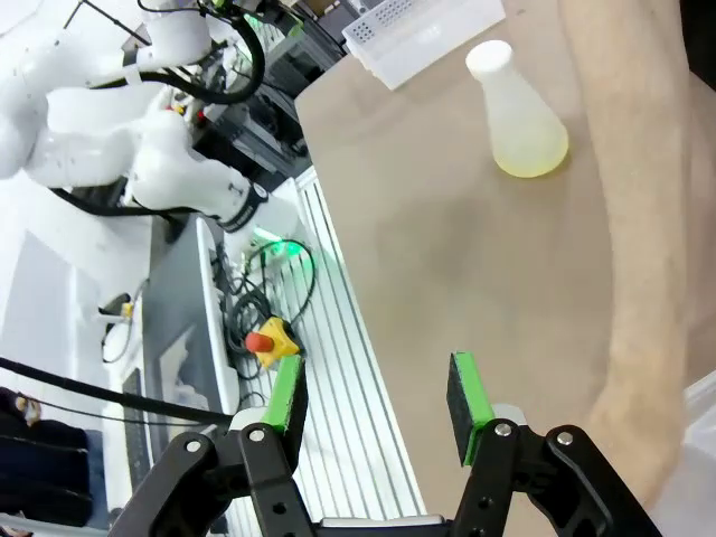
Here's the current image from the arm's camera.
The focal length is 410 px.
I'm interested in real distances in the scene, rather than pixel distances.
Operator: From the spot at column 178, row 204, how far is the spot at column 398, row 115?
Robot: roughly 44.2cm
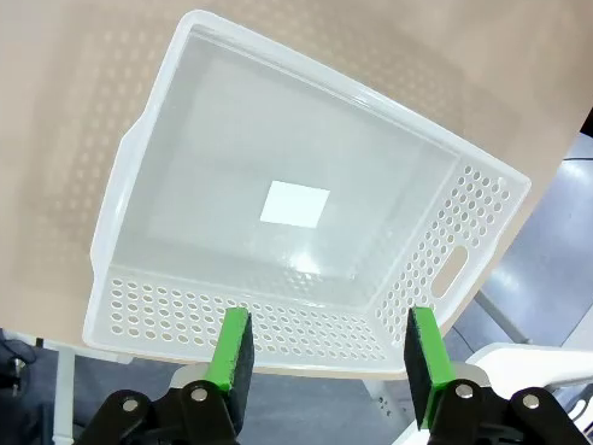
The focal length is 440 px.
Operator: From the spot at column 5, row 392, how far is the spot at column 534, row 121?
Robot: roughly 178.5cm
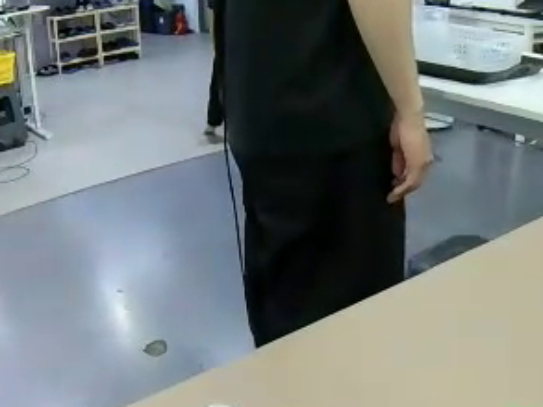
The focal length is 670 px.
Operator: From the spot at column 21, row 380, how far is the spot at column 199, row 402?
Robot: roughly 167.3cm
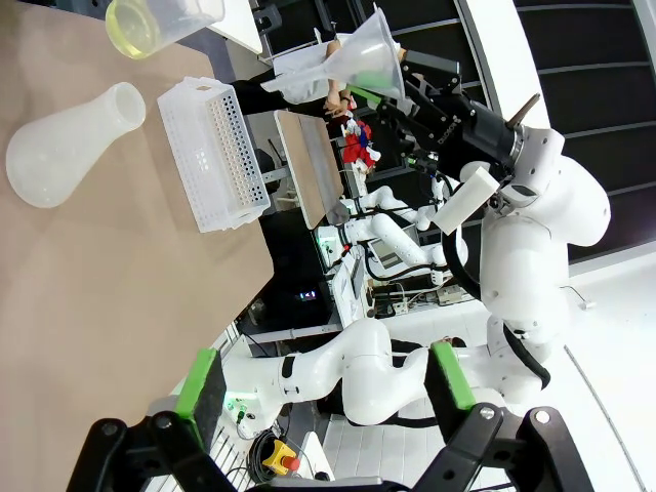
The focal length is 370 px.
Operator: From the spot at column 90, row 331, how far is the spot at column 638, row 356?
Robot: roughly 413.0cm
